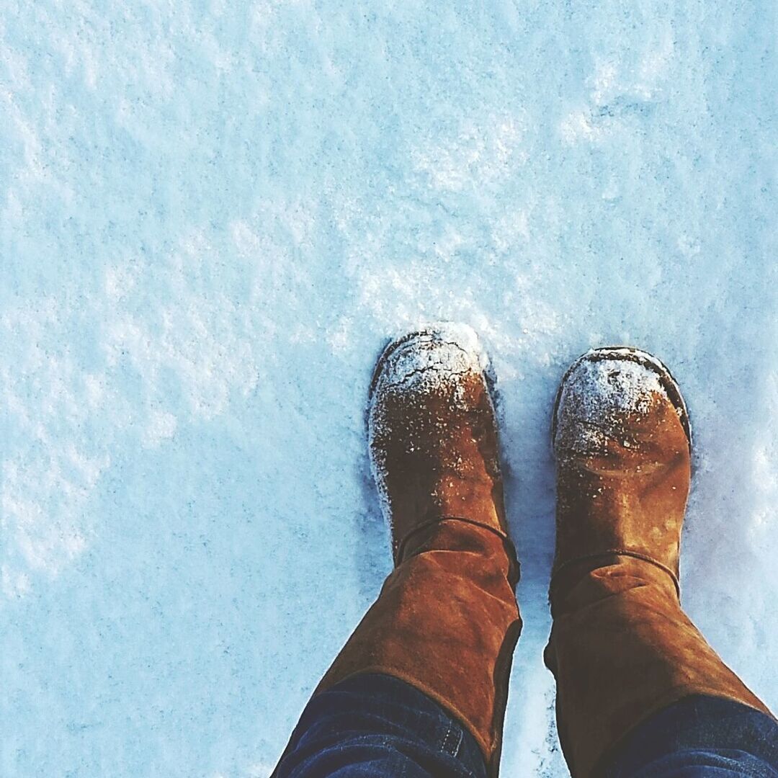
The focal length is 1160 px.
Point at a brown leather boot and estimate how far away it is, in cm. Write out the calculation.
Location: (439, 535)
Edge pixels: (429, 330), (492, 768)
Size in pixels = sqrt((492 - 429)**2 + (768 - 330)**2) = 443 px
Real size ~ 33.0 cm
Distance = focal length * real size / size in pixels = 1160 * 33.0 / 443 = 86.4 cm
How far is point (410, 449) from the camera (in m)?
0.897
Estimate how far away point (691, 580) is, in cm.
91.8
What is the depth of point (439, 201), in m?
0.892
